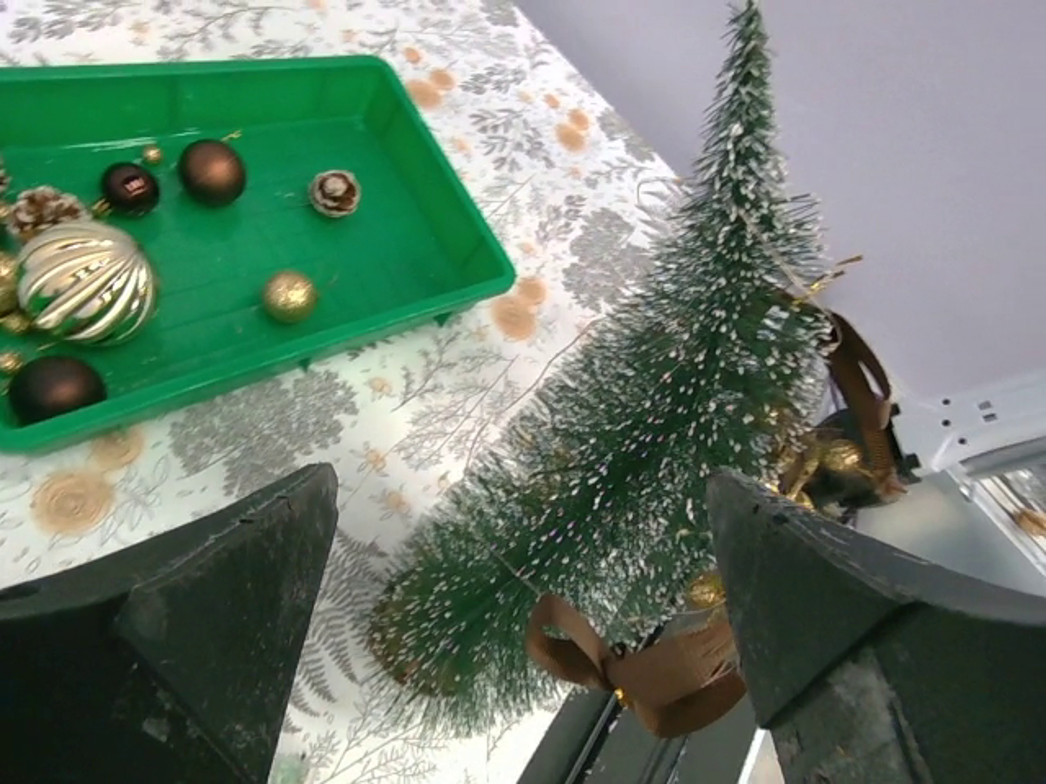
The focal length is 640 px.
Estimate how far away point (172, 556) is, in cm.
8.9
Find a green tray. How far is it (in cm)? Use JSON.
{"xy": [415, 257], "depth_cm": 56.7}
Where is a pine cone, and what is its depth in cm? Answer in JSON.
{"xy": [335, 188], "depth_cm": 51.3}
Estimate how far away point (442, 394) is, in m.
0.529
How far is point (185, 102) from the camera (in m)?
0.480
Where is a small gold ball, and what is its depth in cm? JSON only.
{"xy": [291, 294], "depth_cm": 45.9}
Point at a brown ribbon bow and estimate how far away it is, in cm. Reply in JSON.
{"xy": [680, 681], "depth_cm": 22.7}
